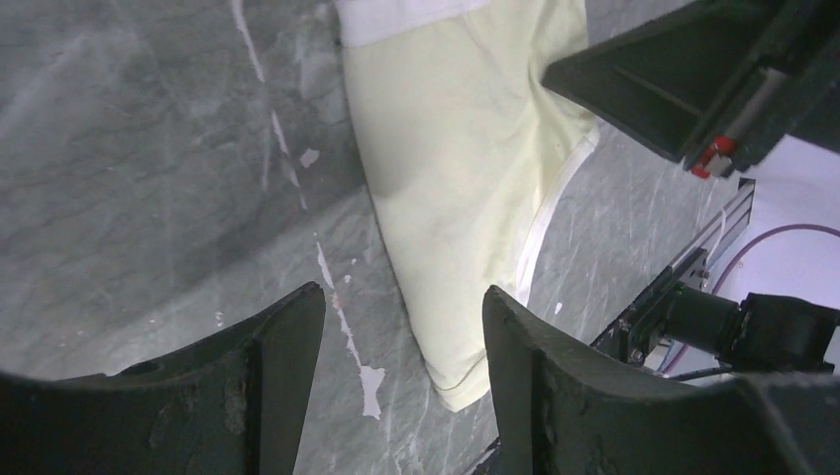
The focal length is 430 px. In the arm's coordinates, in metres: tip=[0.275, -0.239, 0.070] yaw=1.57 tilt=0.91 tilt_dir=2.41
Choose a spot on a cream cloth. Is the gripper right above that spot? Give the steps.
Cream cloth: at (476, 143)
Where the gripper would land: (320, 253)
Gap right in the image ≈ 0.096 m
Gap up in the image ≈ 0.047 m
Image right, in the arm's axes = (cos(yaw), sin(yaw)) = (cos(1.57), sin(1.57)) = (0.001, 1.000)
Image up, in the arm's axes = (-sin(yaw), cos(yaw)) = (-1.000, 0.001)
Move = gap right × image right + gap up × image up = 0.096 × (0.001, 1.000) + 0.047 × (-1.000, 0.001) = (-0.047, 0.096) m
Goal = tip + move = (0.275, -0.239) + (-0.047, 0.096) = (0.228, -0.143) m
Length of the move = √((-0.047)² + 0.096²) = 0.107 m
Lined up (within 0.02 m)? 0.107 ≥ 0.02, so no
